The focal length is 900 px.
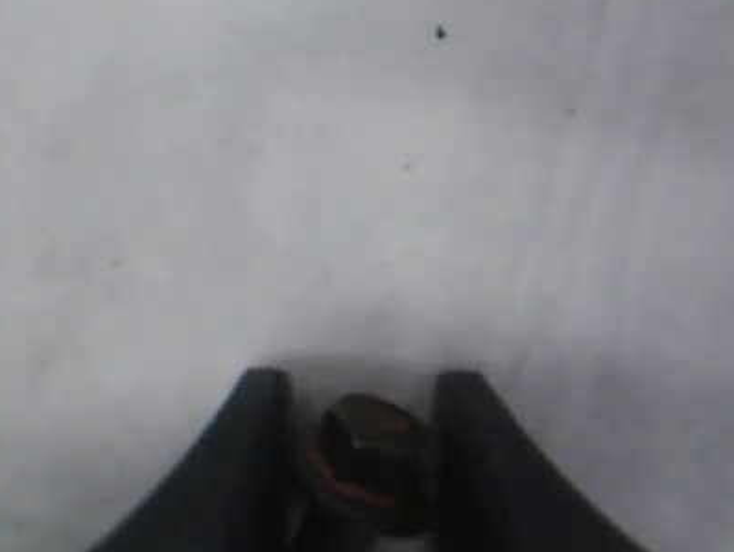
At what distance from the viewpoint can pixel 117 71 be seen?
0.122 meters

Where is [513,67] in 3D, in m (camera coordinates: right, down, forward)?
(0.020, -0.028, 0.120)

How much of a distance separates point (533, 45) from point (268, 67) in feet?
0.118

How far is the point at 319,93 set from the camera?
121mm

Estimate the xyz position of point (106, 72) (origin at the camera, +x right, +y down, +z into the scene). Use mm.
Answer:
(-36, -28, 122)

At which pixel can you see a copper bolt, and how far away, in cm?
(369,458), 11.2 cm

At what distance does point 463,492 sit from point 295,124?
0.053 m

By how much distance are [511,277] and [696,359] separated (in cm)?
2.7

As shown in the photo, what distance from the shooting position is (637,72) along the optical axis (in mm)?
120

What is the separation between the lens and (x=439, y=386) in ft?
0.371

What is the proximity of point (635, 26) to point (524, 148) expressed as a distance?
0.022m

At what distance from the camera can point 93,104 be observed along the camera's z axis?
123 mm

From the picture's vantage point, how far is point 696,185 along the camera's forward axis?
0.400 feet

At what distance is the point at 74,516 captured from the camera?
13.3cm

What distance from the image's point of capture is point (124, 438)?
0.131 meters
